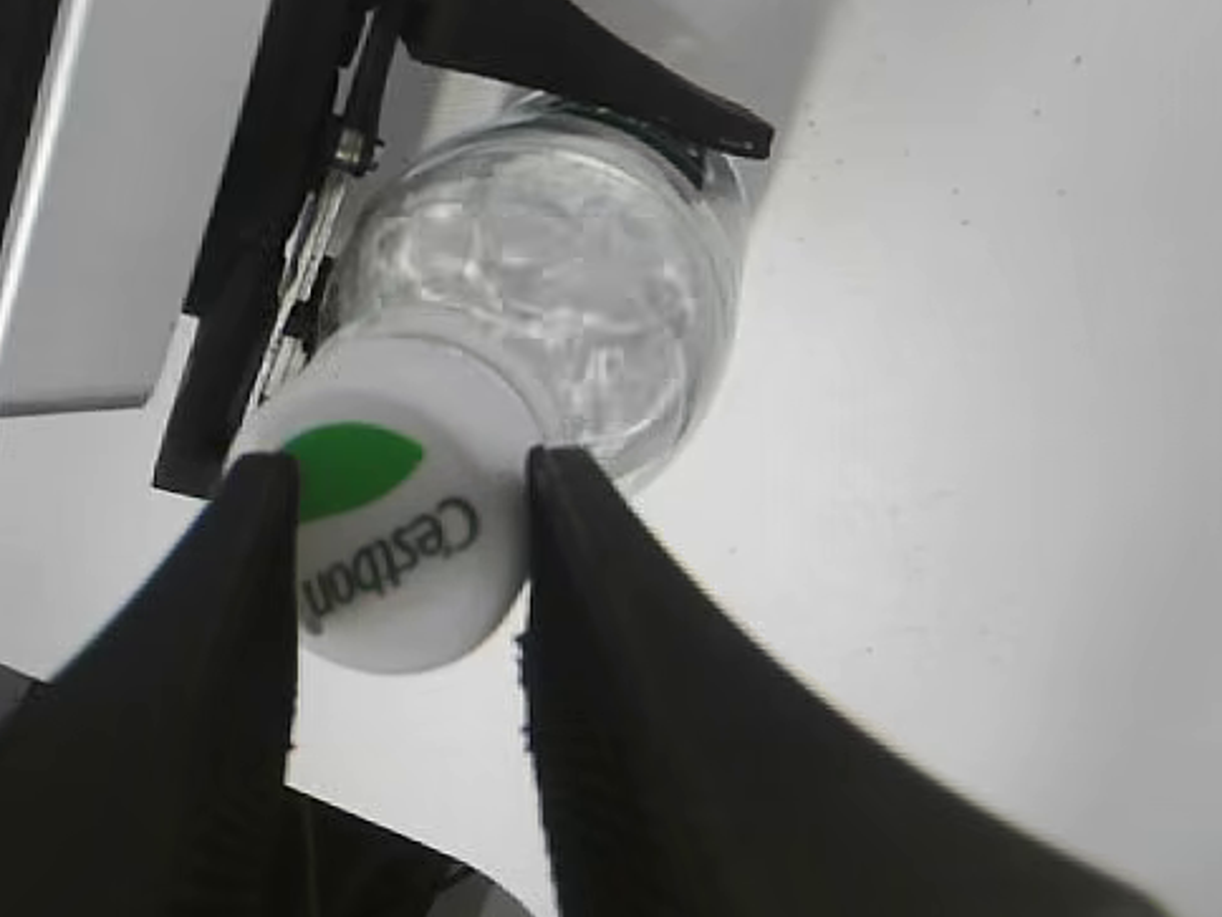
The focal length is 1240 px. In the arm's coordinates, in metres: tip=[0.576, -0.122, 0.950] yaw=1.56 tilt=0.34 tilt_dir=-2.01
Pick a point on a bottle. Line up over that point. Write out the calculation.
Bottle: pixel (531, 294)
Where the gripper would land: (416, 551)
Offset right in the image ≈ 0.003 m
Offset up in the image ≈ 0.014 m
Image right, in the arm's axes = (cos(yaw), sin(yaw)) = (cos(1.56), sin(1.56)) = (0.011, 1.000)
Image up, in the arm's axes = (-sin(yaw), cos(yaw)) = (-1.000, 0.011)
Move = offset right × image right + offset up × image up = 0.003 × (0.011, 1.000) + 0.014 × (-1.000, 0.011) = (-0.014, 0.003) m
Goal = tip + move = (0.576, -0.122) + (-0.014, 0.003) = (0.562, -0.119) m
Distance to move = √((-0.014)² + 0.003²) = 0.014 m
Lined up before the move (within 0.02 m)? 0.014 < 0.02, so yes
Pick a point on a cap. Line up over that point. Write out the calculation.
Cap: pixel (407, 433)
Where the gripper would land: (416, 551)
Offset right in the image ≈ 0.001 m
Offset up in the image ≈ 0.015 m
Image right, in the arm's axes = (cos(yaw), sin(yaw)) = (cos(1.56), sin(1.56)) = (0.011, 1.000)
Image up, in the arm's axes = (-sin(yaw), cos(yaw)) = (-1.000, 0.011)
Move = offset right × image right + offset up × image up = 0.001 × (0.011, 1.000) + 0.015 × (-1.000, 0.011) = (-0.015, 0.001) m
Goal = tip + move = (0.576, -0.122) + (-0.015, 0.001) = (0.561, -0.121) m
Distance to move = √((-0.015)² + 0.001²) = 0.015 m
Lined up before the move (within 0.02 m)? 0.015 < 0.02, so yes
